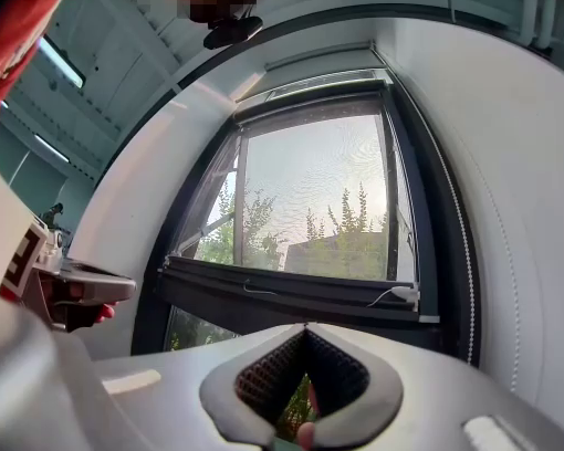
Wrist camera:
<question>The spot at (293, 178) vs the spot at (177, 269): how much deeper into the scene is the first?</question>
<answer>265 millimetres</answer>
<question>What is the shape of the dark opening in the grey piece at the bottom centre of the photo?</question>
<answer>Roughly a diamond.</answer>
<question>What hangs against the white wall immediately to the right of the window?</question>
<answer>Beaded chains.</answer>
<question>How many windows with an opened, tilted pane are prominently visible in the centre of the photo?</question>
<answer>There is one such window.</answer>
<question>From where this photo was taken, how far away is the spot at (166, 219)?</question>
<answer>529 millimetres</answer>
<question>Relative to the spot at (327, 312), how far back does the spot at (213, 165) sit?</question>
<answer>431 millimetres</answer>
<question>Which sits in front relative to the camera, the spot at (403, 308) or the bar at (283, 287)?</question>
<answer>the spot at (403, 308)</answer>
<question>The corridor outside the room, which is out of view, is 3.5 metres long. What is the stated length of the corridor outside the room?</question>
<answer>The corridor is stated to be 3.5 metres long.</answer>
